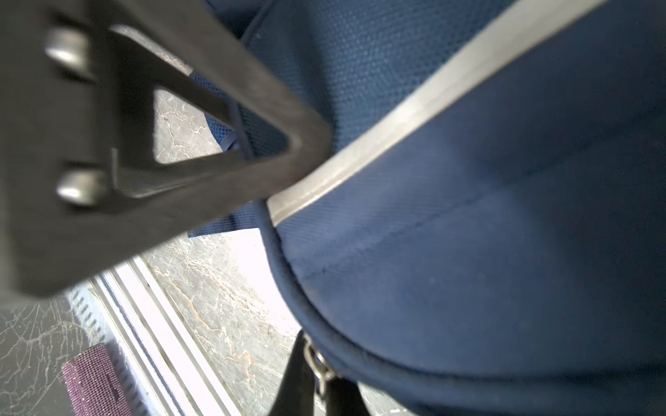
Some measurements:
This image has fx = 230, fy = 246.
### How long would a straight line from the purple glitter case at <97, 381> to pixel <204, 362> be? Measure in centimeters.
12.0

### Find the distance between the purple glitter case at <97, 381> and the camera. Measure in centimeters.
25.2

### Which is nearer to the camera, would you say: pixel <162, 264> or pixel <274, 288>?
pixel <274, 288>

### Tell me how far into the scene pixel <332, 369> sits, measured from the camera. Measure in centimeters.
6.9

